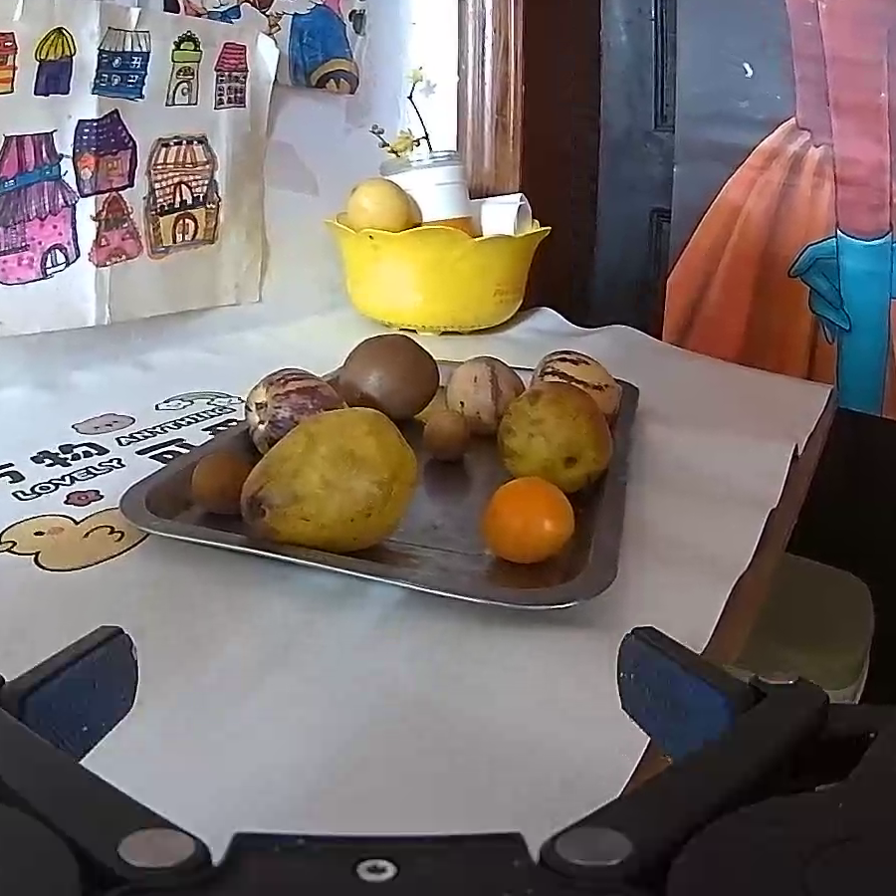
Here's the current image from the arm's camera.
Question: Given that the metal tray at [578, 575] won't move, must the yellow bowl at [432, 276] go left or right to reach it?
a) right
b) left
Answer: a

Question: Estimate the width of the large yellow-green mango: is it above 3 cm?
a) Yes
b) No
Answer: a

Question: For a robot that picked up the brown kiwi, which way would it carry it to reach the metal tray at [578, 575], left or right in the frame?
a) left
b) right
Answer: b

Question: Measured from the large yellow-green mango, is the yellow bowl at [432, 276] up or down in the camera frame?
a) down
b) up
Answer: b

